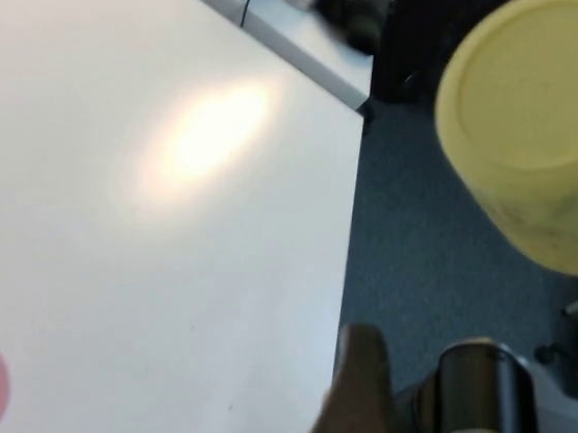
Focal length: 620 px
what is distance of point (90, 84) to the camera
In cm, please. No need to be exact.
66 cm.
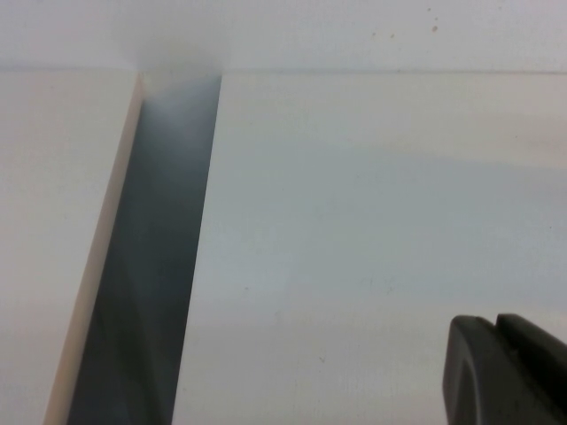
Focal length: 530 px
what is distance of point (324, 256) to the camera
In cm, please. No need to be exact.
35 cm.
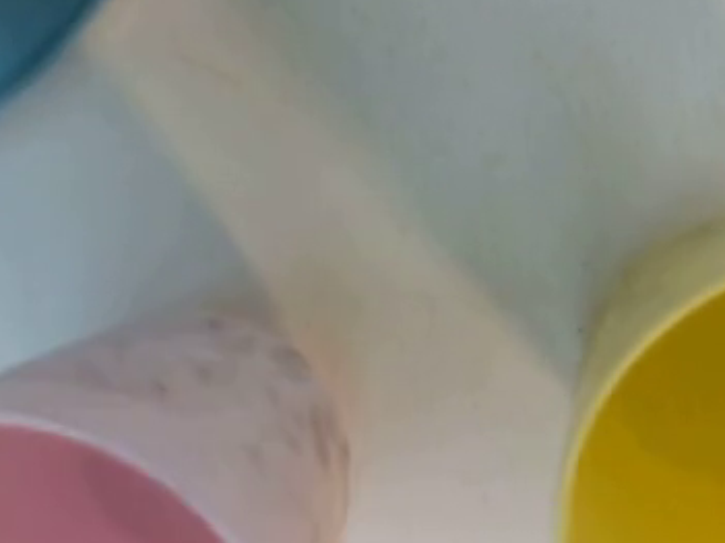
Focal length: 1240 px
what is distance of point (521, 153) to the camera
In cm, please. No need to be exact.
24 cm.
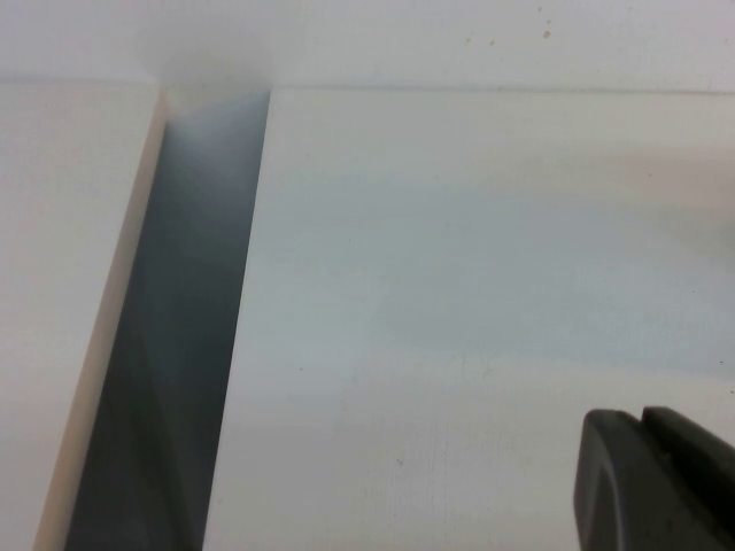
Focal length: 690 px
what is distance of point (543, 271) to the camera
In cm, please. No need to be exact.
39 cm.
